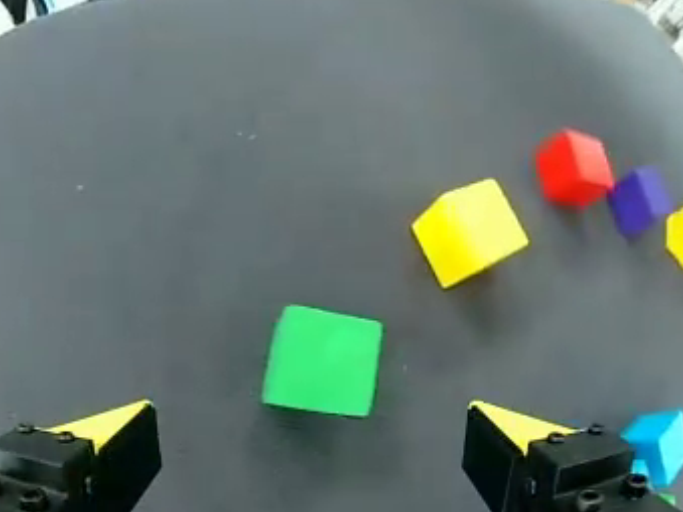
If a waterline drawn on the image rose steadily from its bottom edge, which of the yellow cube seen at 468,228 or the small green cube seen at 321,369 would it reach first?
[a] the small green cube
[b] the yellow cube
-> a
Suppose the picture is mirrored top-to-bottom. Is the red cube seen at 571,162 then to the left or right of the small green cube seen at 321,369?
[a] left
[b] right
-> b
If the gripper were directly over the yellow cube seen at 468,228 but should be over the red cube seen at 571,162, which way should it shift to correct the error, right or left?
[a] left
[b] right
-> b
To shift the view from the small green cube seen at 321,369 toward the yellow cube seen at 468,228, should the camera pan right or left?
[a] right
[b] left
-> a
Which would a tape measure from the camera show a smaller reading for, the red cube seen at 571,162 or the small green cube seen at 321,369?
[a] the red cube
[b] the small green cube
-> b
